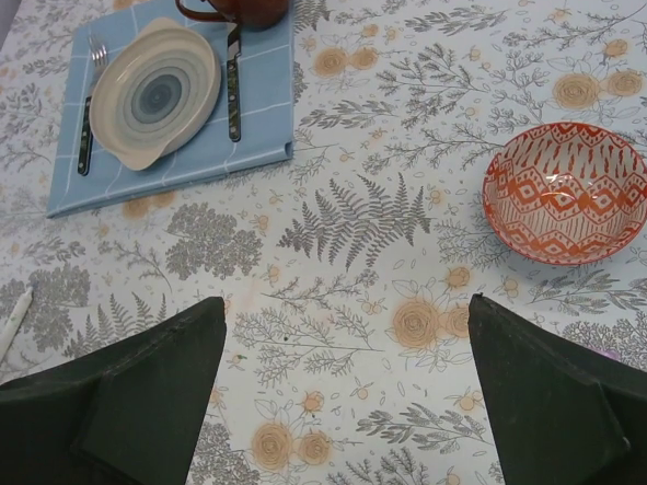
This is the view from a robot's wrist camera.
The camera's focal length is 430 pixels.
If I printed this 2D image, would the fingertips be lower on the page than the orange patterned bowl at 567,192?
Yes.
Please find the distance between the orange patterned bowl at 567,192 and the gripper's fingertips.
0.294 metres.
